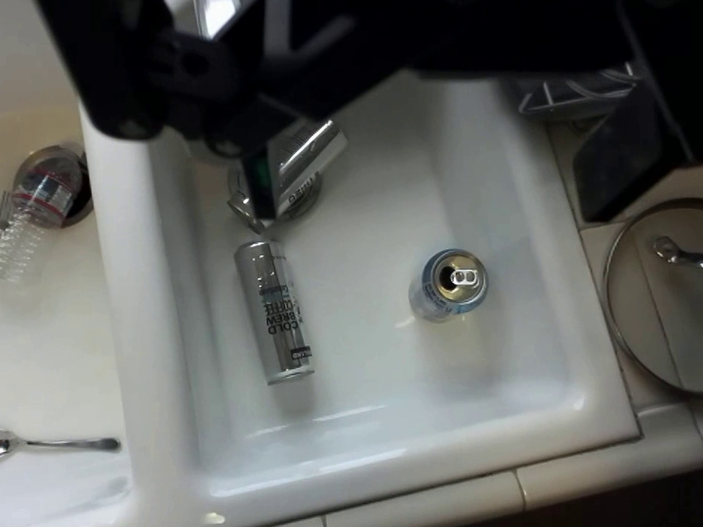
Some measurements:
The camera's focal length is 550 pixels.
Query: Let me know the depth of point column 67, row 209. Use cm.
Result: 44.9 cm
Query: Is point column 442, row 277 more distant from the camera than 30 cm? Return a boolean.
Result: true
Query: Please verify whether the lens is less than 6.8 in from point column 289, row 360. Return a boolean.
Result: false
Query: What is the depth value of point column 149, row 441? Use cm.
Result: 30.5 cm
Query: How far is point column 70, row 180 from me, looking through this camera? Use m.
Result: 0.448 m
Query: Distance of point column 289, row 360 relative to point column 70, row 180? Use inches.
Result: 9.5 in
